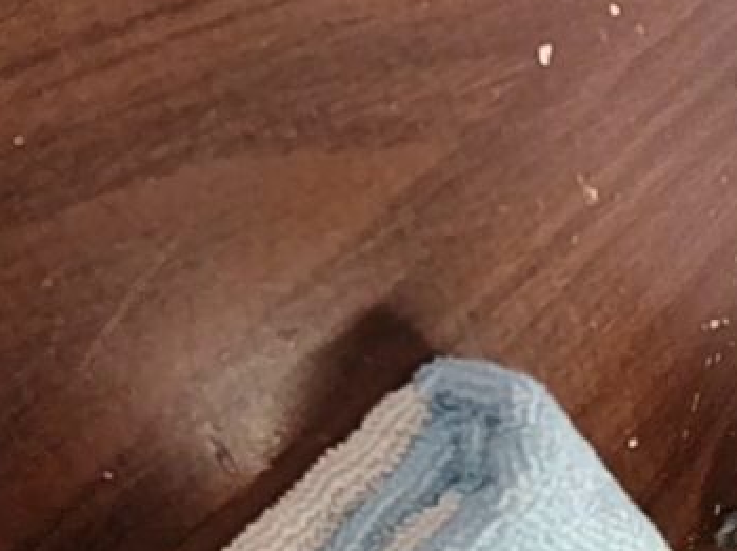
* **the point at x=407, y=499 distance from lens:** 0.094 m
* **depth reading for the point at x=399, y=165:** 0.097 m
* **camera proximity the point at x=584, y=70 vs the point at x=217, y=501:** The point at x=217, y=501
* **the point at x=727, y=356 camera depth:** 0.148 m
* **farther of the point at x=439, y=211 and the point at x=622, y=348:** The point at x=622, y=348
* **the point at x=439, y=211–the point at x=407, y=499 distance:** 0.041 m
